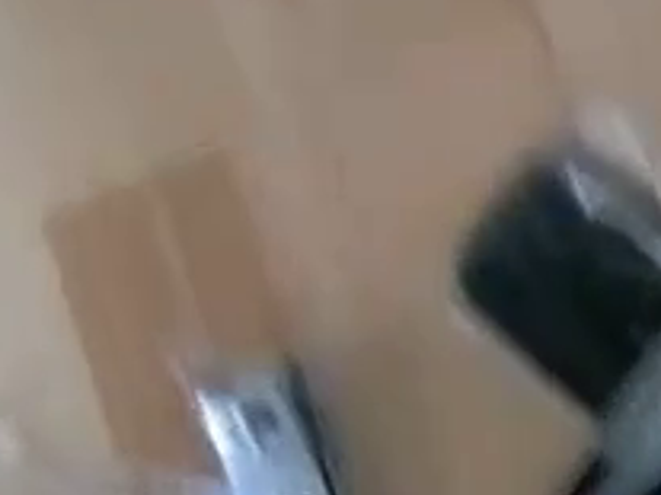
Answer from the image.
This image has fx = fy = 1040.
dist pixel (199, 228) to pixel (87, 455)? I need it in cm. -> 4.5
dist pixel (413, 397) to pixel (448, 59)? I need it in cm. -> 5.0
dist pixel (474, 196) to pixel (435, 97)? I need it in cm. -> 1.5
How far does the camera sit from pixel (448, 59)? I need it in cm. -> 15.1
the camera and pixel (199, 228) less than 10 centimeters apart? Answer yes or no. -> no
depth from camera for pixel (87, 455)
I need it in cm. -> 17.7
